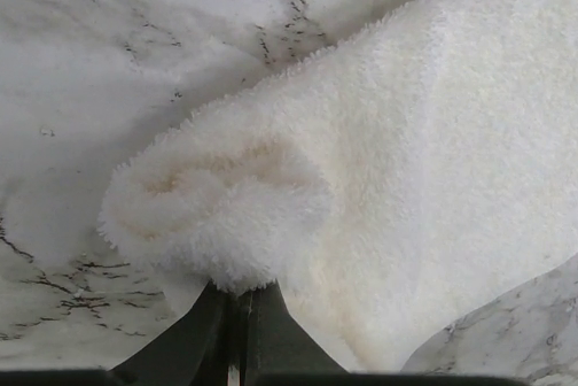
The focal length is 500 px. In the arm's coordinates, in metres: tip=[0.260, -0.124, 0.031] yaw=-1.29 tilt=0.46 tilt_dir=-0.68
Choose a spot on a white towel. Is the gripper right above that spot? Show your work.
White towel: pixel (398, 179)
Where the gripper would land: (218, 238)
Offset right in the image ≈ 0.055 m
Offset up in the image ≈ 0.021 m
Image right, in the arm's axes = (cos(yaw), sin(yaw)) = (cos(-1.29), sin(-1.29)) = (0.277, -0.961)
Image up, in the arm's axes = (-sin(yaw), cos(yaw)) = (0.961, 0.277)
Move = offset right * image right + offset up * image up = 0.055 * (0.277, -0.961) + 0.021 * (0.961, 0.277) = (0.035, -0.047) m
New position = tip + move = (0.260, -0.124) + (0.035, -0.047) = (0.295, -0.171) m
Distance to move = sqrt(0.035^2 + (-0.047)^2) = 0.059 m
Lined up (within 0.02 m)? 0.059 >= 0.02, so no
